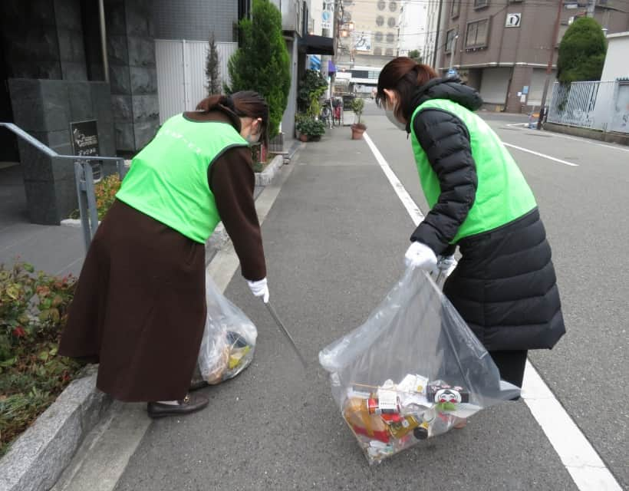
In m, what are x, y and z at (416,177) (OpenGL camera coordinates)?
(1.94, 1.30, -9.42)

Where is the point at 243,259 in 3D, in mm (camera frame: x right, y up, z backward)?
(-334, -67, -2316)

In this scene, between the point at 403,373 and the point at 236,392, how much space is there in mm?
1049

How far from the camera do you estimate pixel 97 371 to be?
2475mm

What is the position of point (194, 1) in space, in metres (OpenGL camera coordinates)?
(-2.27, 4.61, -9.30)

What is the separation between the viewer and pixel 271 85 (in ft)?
26.9

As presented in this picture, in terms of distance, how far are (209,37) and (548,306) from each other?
29.5ft

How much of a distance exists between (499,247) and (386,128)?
20.4m

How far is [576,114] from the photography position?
21.2 meters

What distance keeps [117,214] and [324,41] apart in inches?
585

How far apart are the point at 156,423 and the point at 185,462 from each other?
348 millimetres

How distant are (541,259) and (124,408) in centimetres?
217

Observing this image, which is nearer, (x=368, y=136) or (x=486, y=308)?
(x=486, y=308)

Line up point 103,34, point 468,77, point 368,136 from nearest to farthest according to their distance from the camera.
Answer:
point 103,34 < point 368,136 < point 468,77

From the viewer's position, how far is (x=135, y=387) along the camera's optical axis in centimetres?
223

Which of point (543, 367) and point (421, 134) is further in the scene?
point (543, 367)

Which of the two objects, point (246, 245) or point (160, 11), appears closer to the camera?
point (246, 245)

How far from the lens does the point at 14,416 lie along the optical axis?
2.13 meters

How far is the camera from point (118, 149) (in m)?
8.23

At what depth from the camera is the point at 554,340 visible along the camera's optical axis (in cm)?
213

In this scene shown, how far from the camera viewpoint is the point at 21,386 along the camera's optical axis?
92.6 inches

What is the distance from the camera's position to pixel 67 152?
5320mm

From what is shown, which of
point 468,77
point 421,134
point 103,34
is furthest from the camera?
point 468,77
